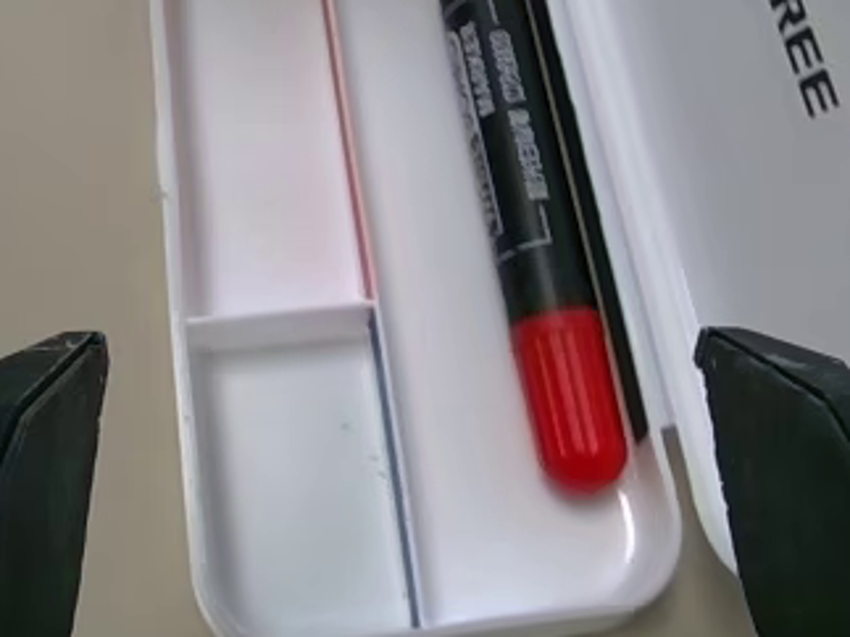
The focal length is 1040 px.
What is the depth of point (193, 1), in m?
0.24
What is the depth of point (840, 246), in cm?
16.3
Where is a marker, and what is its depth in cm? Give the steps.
Pixel: (559, 338)
Edge pixels: (485, 221), (572, 201)
Size in pixels = √((572 − 485)² + (221 − 201)²) = 89 px
Physical size ≈ 1.8 cm
Depth = focal length × physical size / size in pixels = 1040 × 1.8 / 89 = 21.0 cm
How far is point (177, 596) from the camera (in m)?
0.19
